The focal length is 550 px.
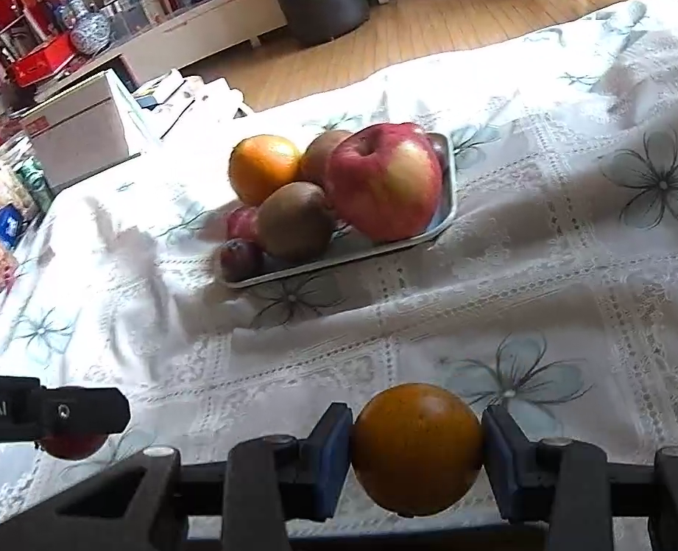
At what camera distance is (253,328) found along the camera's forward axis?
40.4 cm

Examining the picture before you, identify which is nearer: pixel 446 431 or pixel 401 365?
pixel 446 431

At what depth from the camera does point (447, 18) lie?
2089 millimetres

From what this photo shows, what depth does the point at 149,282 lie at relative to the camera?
0.471 meters

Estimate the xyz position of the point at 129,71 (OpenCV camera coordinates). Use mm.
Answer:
(-1228, -1153, 2841)

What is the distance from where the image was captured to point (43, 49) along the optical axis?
2744 millimetres

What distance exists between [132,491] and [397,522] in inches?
7.36

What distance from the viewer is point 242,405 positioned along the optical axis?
0.358m

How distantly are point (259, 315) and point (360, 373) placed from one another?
4.28 inches

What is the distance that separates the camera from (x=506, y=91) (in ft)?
1.614

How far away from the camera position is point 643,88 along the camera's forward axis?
37.7cm

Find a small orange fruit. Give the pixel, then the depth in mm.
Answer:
[416,448], 118 mm

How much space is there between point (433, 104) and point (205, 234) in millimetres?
251

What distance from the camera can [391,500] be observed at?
0.121m

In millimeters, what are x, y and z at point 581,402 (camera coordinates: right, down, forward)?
(117, 63, 244)

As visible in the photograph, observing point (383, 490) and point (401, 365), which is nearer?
point (383, 490)

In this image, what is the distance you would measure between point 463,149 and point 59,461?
0.396 m

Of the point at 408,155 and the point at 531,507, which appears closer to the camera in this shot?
the point at 531,507

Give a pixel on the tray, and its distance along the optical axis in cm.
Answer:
(385,250), 37.0 cm
